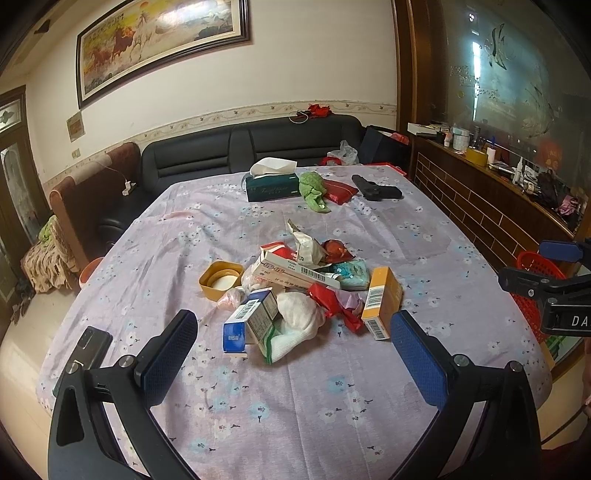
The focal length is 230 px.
3D distance between pixel 285,388 and pixel 153,158 (inches) = 75.4
true distance pixel 130,310 to pixel 396,157 (inches) = 61.7
distance from camera to pixel 396,157 (inches) = 52.0
depth offset pixel 113,140 relative to pixel 304,361 (inches) = 50.2
pixel 130,310 camera depth (inches) = 12.3
